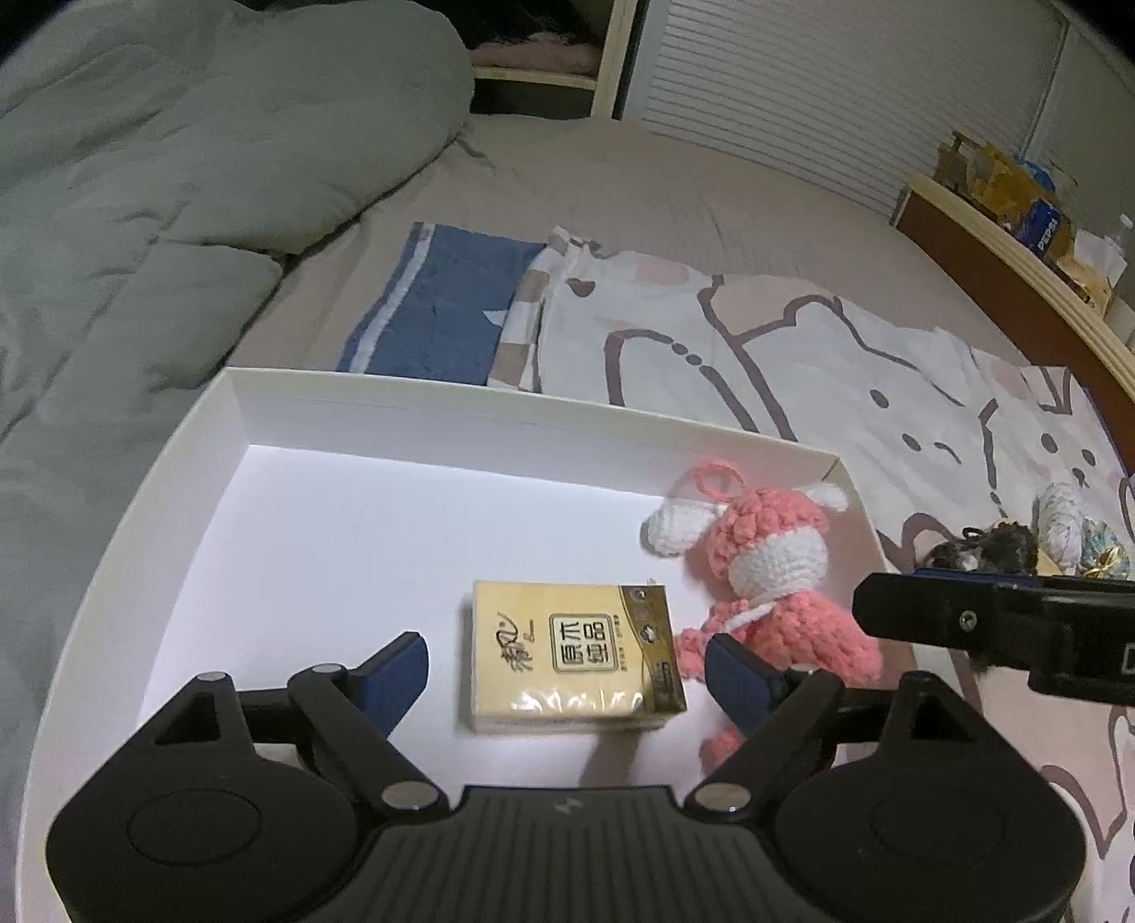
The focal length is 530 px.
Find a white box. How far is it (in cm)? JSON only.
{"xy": [313, 517], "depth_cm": 22.1}
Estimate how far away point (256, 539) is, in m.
0.208
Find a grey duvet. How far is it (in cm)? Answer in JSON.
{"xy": [262, 133], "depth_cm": 31.5}
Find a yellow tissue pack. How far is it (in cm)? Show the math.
Location: (561, 655)
Edges: (473, 657), (675, 657)
Apparent size = 675 - 473 = 202 px
Physical size ~ 7.0 cm
Depth = focal length * physical size / apparent size = 530 * 7.0 / 202 = 18.4 cm
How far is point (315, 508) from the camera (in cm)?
22.3
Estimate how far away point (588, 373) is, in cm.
30.0
